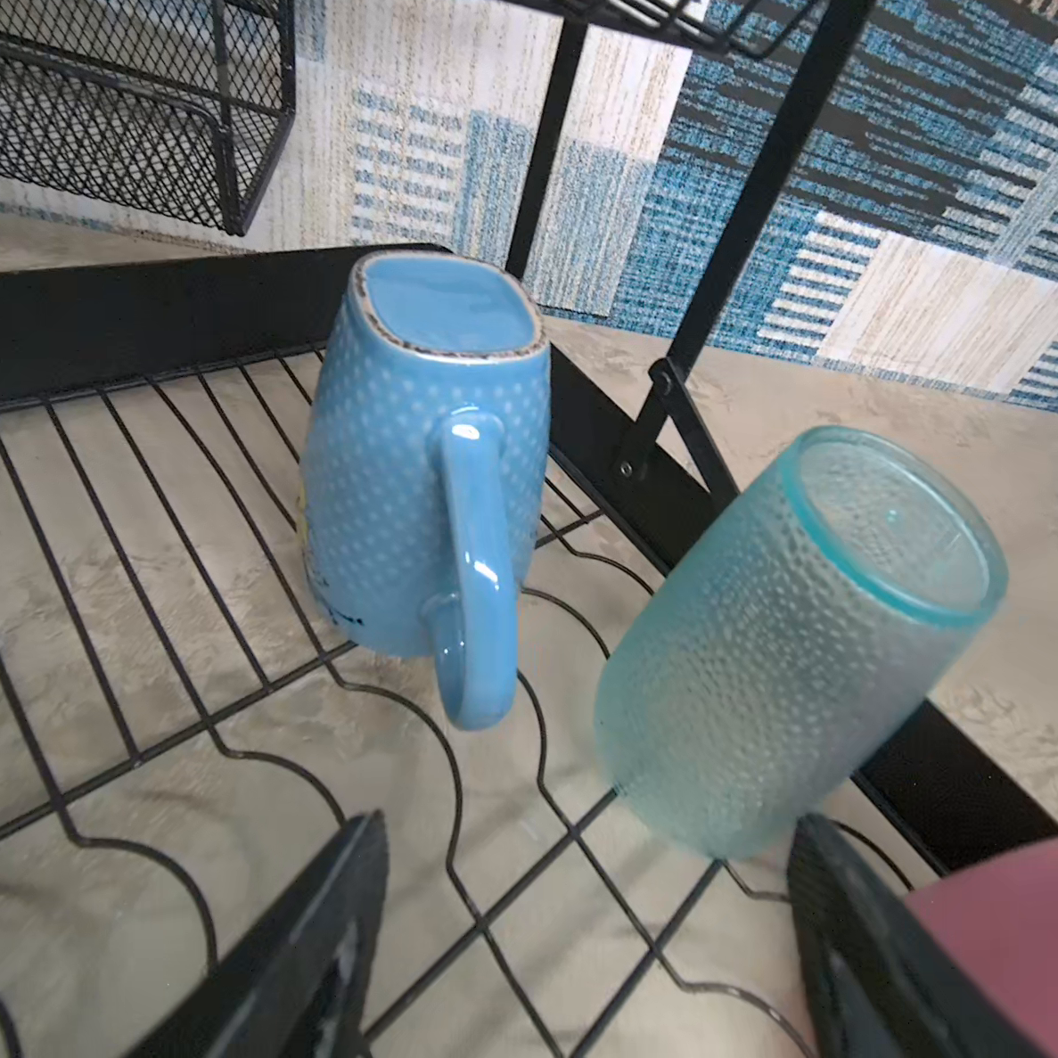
Question: Trading the positions of the frosted grey-teal tumbler near (794, 640) and the blue mug near (426, 446), which of them, the frosted grey-teal tumbler near (794, 640) or the blue mug near (426, 446), moves to the left?
Answer: The frosted grey-teal tumbler.

Question: If I'm facing the camera, should I look to my right or left of the frosted grey-teal tumbler near (794, 640) to find the blue mug near (426, 446)?
Answer: Right.

